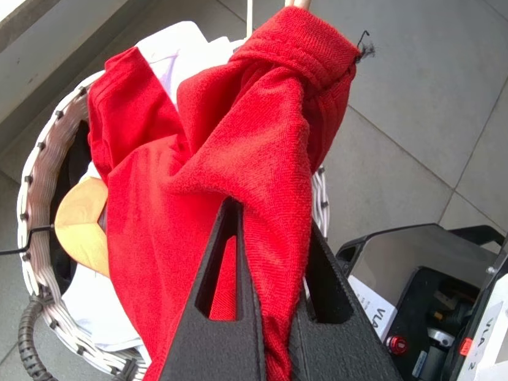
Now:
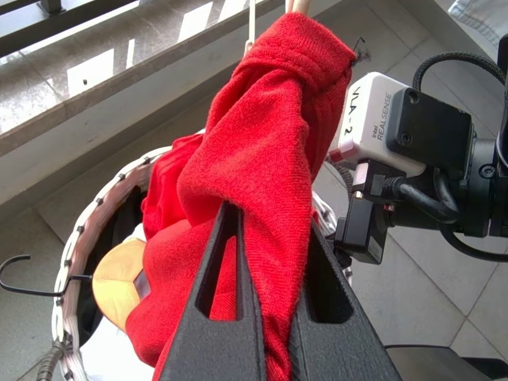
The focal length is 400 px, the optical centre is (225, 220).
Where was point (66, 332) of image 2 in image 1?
[41, 285]
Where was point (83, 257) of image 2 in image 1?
[42, 207]
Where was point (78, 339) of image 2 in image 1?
[58, 288]
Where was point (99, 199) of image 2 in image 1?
[41, 144]
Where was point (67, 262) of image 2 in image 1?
[24, 216]
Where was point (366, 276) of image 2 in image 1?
[350, 168]
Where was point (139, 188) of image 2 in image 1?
[86, 123]
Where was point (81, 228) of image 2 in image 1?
[28, 178]
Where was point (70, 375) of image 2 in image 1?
[55, 324]
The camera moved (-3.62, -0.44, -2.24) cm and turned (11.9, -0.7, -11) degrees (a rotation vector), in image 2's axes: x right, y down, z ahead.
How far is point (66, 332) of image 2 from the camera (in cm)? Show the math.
In image 1: (41, 285)
Lens distortion: small
Without the rotation = (41, 285) rotated by (-11.9, 0.7, 11) degrees = (21, 335)
Parallax in x = 21 - 66 = -45 px
Pixels from centre = 21 - 225 = -204 px
Depth = (focal length · move right - pixels from centre · move ahead) / parallax = (400 · (-3.62) - (-204) · (-2.24)) / (-45) = (-1448 - 456.96) / (-45) = -1904.96 / (-45) = 42.3 cm
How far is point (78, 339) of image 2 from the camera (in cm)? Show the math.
In image 1: (58, 288)
Lens distortion: small
Without the rotation = (58, 288) rotated by (-11.9, 0.7, 11) degrees = (37, 342)
Parallax in x = 37 - 78 = -41 px
Pixels from centre = 37 - 225 = -188 px
Depth = (focal length · move right - pixels from centre · move ahead) / parallax = (400 · (-3.62) - (-188) · (-2.24)) / (-41) = (-1448 - 421.12) / (-41) = -1869.12 / (-41) = 45.6 cm
